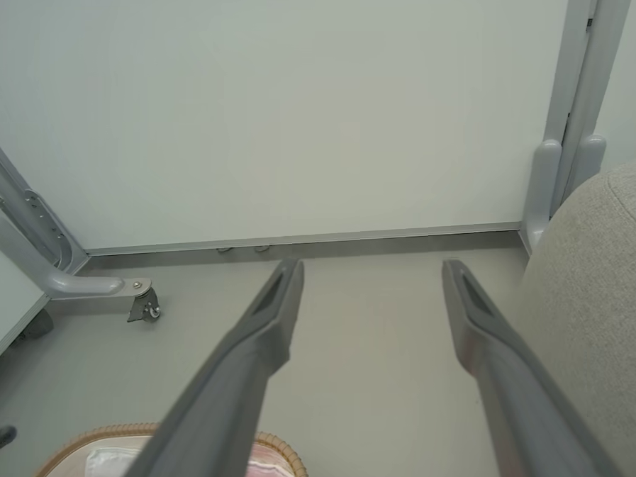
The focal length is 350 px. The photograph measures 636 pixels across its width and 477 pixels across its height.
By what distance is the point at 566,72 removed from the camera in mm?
447

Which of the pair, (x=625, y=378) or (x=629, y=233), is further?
(x=629, y=233)

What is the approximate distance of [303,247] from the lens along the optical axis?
2.634ft

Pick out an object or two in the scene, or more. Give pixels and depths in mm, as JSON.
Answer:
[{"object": "basket", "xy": [274, 447], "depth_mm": 332}]

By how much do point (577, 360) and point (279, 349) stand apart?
0.269m

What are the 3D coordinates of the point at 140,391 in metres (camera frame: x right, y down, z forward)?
(-0.289, 0.252, 0.600)

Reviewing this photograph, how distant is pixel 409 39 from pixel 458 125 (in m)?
0.145

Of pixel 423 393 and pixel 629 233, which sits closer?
pixel 629 233

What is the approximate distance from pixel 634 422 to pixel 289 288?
236mm

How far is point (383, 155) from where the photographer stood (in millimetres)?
570

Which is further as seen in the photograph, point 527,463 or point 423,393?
point 423,393

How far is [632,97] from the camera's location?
44.6 centimetres

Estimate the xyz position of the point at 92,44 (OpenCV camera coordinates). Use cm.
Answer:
(-32.8, -28.4, 53.5)

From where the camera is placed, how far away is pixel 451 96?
49.3 cm

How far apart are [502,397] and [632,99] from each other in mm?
619

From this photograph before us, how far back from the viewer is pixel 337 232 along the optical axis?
686mm

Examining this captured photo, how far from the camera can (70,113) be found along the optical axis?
61.5cm

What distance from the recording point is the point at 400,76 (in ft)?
1.606
